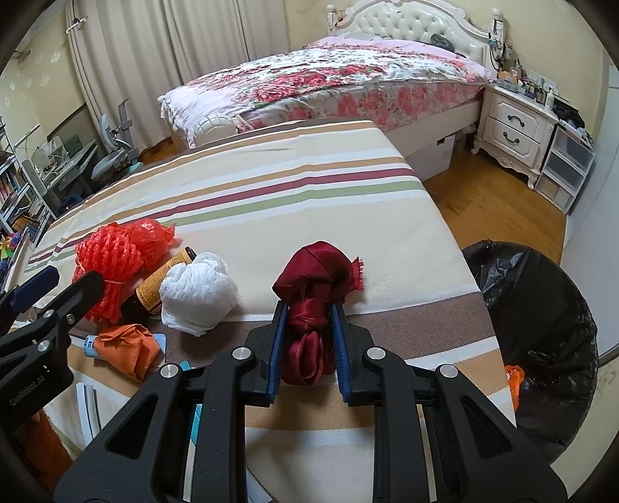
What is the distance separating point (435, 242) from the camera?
14.4 cm

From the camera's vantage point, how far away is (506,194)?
3.414ft

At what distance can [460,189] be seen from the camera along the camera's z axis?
1.097 metres

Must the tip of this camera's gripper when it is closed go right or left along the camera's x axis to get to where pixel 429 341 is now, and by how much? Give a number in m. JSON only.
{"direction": "right", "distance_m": 0.061}

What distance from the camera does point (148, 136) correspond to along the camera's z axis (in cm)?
200.2

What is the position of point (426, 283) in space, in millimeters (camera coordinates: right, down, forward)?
(68, 20, 128)

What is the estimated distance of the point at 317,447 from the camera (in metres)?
0.084

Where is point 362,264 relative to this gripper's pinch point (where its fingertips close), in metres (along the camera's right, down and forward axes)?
(0.030, -0.027, 0.013)

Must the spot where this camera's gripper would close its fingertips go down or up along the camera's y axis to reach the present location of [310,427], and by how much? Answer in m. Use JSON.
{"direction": "down", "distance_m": 0.049}

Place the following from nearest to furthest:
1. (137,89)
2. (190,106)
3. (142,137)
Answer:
(190,106) < (137,89) < (142,137)

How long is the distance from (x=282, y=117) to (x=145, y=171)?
33.2cm

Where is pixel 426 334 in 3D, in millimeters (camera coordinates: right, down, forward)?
(62, 45, 110)

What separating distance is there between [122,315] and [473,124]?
1.823 metres

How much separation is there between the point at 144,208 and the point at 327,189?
8.53 inches

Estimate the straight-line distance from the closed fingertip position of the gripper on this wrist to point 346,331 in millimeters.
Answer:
42

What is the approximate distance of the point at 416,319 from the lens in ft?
0.382

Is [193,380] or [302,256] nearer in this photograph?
[193,380]

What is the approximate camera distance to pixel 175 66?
164.5cm

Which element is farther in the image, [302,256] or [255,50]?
[255,50]

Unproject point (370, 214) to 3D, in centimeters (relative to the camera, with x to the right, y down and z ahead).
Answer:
(4.4, -2.6, 16.7)

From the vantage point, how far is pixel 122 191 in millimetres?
280

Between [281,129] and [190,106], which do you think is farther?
[190,106]

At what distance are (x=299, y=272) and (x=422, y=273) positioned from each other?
2.97 inches

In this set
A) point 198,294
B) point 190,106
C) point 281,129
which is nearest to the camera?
point 198,294

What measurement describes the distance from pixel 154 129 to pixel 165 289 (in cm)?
286.6

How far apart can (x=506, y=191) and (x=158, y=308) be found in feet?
5.388

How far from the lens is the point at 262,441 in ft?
0.288
